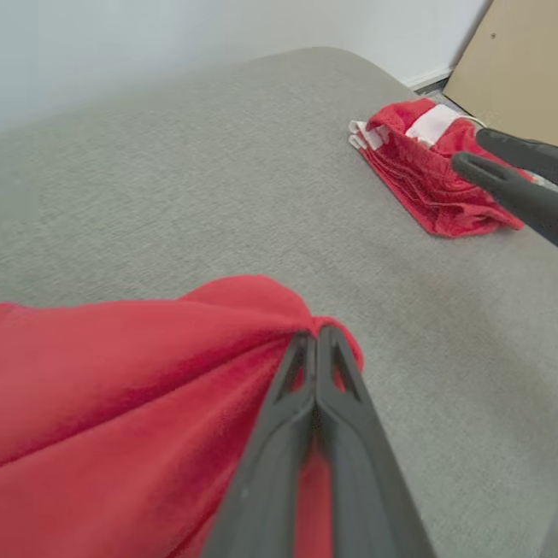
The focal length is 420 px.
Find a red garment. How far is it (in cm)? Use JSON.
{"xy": [454, 208], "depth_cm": 35.4}
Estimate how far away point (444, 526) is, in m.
0.235
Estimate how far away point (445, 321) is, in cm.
31.3
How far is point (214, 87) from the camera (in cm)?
40.4
